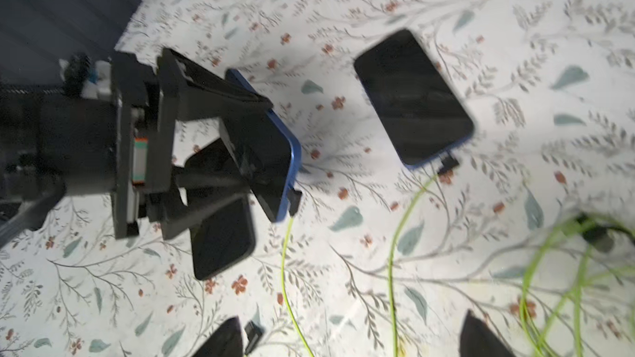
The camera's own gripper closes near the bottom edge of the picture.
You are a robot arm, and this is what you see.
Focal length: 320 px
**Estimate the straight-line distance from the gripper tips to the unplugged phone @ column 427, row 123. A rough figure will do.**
That's about 226 mm.

